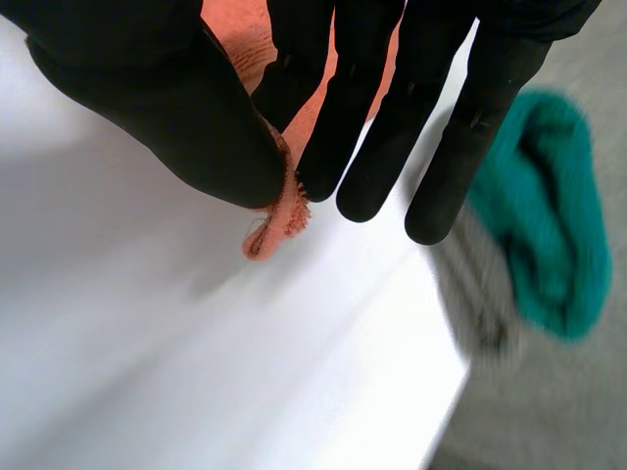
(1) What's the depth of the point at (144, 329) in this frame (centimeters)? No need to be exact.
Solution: 18 cm from the camera.
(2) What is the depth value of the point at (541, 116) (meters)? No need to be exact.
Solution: I'd estimate 0.23 m.
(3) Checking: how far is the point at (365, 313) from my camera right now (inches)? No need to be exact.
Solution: Its depth is about 11 in.
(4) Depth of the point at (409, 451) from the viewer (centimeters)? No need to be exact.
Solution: About 27 cm from the camera.
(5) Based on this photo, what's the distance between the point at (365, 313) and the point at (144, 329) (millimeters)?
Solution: 149 mm or so.
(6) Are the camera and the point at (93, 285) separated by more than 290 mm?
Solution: no
